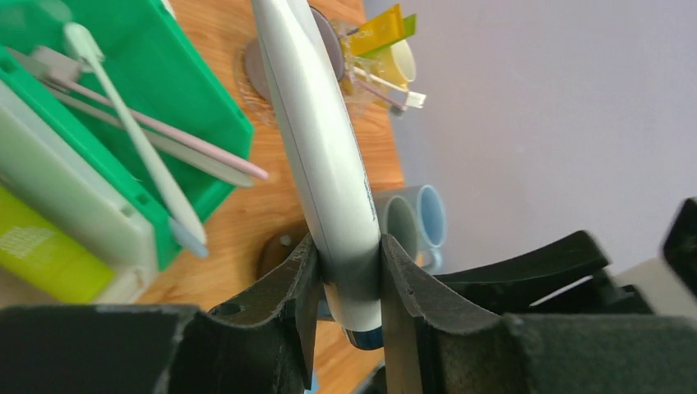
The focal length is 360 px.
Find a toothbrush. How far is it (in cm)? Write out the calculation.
Location: (80, 43)
Opposite edges: (68, 24), (205, 242)
Span in the image = √((205 - 68)² + (242 - 24)²) = 257 px
Real span ≈ 18.1 cm
Distance = focal length · real span / span in the image = 360 · 18.1 / 257 = 25.4 cm
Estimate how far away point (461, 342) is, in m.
0.044
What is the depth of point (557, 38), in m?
0.618
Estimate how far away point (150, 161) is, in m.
0.259
